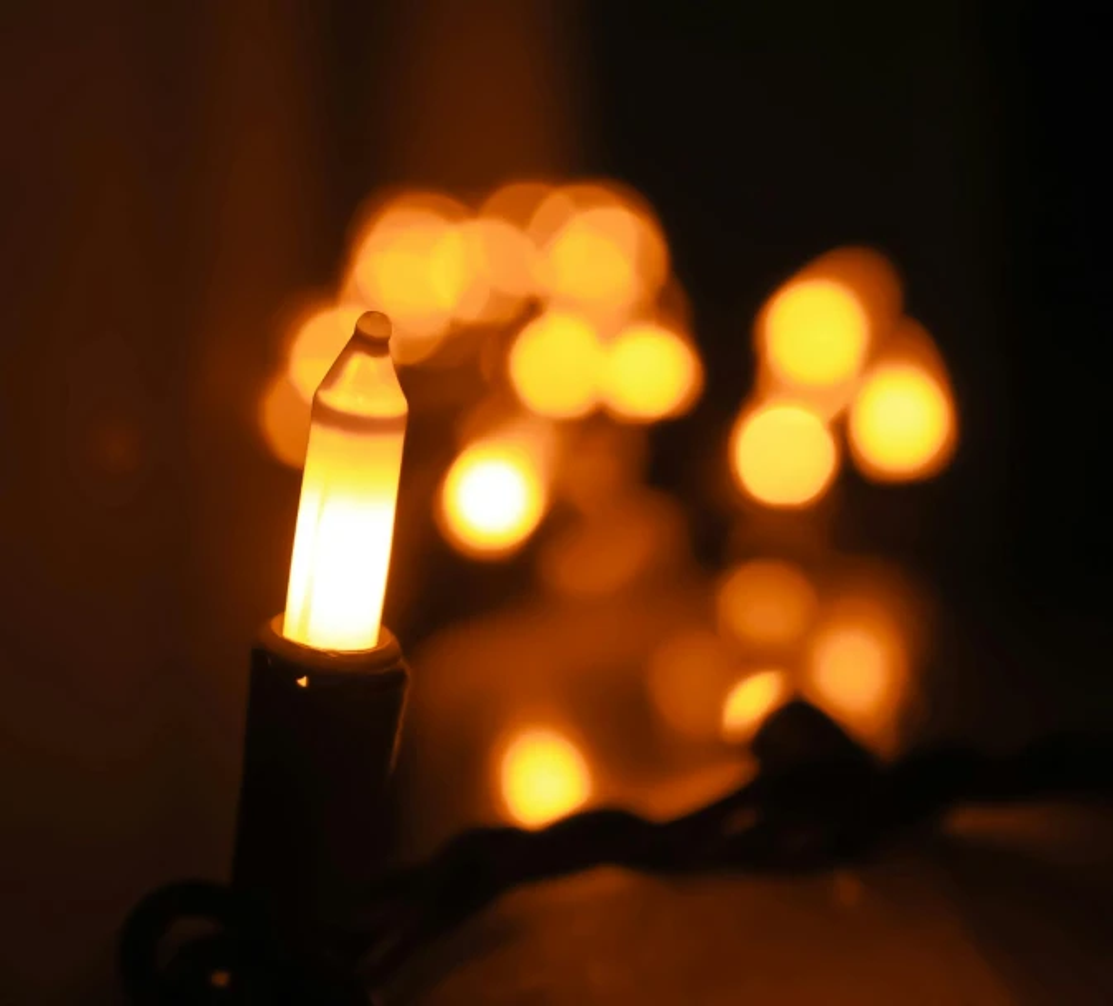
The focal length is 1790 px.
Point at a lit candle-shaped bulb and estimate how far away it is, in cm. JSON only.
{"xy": [349, 497], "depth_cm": 10.0}
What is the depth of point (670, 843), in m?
0.112
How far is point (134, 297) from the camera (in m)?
0.128
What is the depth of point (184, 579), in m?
0.132
